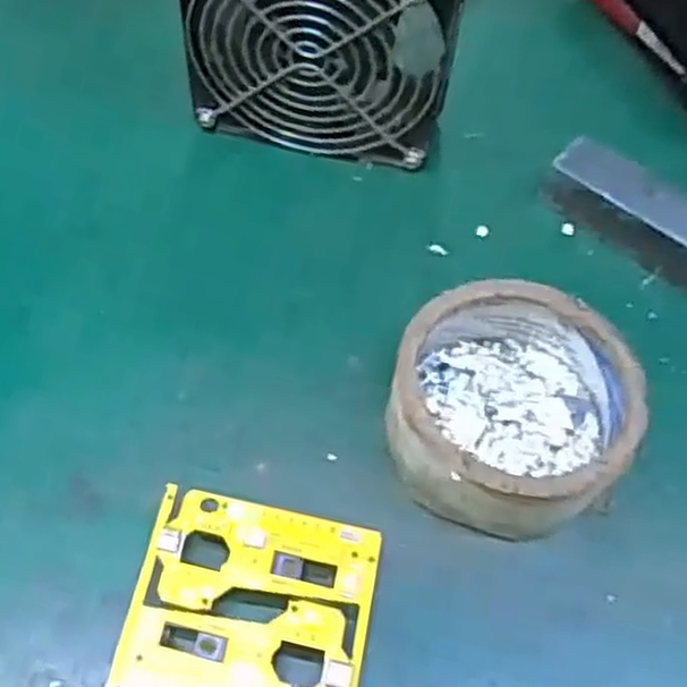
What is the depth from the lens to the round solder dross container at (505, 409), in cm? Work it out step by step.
Opposite edges: (384, 411), (649, 411)
True size across the line of sight ≈ 10.0 cm
Apparent size = 649 - 384 = 265 px
Focal length ≈ 850 px
Distance from the camera = focal length * true size / apparent size = 850 * 10.0 / 265 = 32.1 cm
